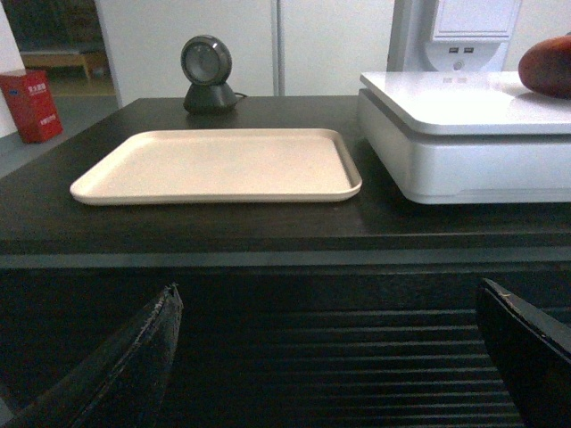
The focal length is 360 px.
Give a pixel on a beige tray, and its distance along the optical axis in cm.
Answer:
(219, 166), 44.8 cm

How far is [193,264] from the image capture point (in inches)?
12.61

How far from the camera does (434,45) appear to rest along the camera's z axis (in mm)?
561

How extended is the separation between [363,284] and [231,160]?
24.0cm

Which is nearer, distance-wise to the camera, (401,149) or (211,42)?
(401,149)

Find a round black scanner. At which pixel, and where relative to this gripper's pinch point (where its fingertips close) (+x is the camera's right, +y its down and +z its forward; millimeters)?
(206, 74), offset (-170, -297, 559)

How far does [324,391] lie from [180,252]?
0.223m

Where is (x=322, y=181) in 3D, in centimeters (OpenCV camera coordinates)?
(3.2, -4.6, 40.2)

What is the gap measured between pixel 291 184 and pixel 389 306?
0.536 feet

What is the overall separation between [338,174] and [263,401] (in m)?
0.271

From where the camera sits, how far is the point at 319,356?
367mm

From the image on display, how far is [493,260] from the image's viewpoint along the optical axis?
0.318m

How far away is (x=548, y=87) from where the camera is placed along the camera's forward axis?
36.1cm

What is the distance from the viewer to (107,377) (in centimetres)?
6.8

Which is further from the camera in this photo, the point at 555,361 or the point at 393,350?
the point at 393,350

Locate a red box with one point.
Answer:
(32, 105)

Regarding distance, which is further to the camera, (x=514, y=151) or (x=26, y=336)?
(x=26, y=336)

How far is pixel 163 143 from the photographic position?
529 millimetres

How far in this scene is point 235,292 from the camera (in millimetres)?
324

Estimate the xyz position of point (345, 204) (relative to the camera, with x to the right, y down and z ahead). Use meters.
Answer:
(0.051, -0.018, 0.359)
